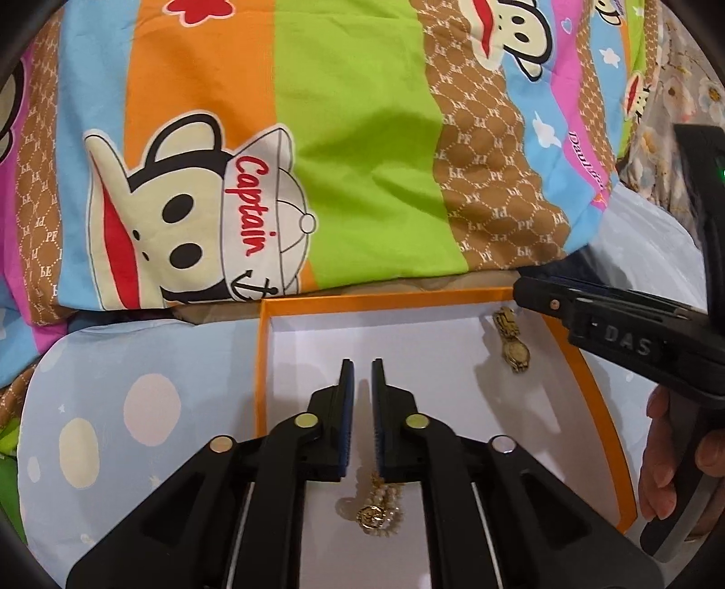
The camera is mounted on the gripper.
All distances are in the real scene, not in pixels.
the spot at (451, 337) ↔ the spot at (400, 476) distance	13 centimetres
camera range to the spot at (467, 344)	18 centimetres
more distant of the spot at (400, 476) / the spot at (534, 392)	the spot at (534, 392)
